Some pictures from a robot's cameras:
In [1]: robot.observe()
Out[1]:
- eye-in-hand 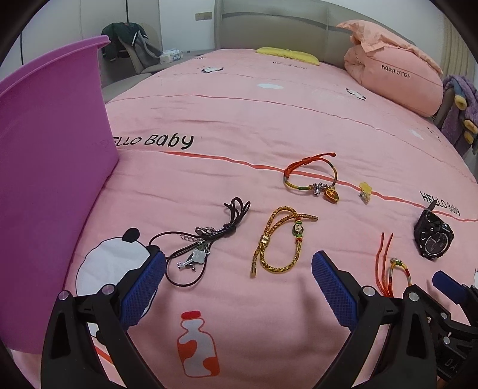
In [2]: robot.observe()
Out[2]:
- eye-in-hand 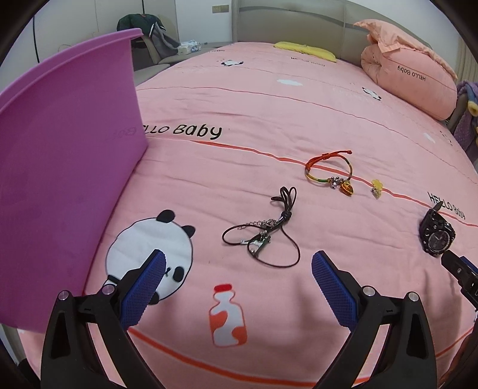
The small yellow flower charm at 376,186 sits 20.9cm from the camera.
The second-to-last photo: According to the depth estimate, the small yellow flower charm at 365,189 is 20.1cm from the camera.
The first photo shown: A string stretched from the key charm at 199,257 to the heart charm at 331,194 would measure 14.9cm.
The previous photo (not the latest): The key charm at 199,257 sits 14.1cm from the camera.
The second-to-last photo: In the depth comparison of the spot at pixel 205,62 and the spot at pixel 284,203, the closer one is the spot at pixel 284,203.
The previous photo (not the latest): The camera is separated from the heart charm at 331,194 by 18.3cm.
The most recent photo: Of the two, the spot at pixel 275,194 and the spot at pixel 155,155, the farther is the spot at pixel 155,155.
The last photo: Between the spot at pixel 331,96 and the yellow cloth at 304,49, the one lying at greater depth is the yellow cloth at 304,49.
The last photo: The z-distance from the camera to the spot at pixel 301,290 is 13.5cm.
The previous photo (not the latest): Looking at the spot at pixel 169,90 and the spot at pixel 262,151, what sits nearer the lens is the spot at pixel 262,151.
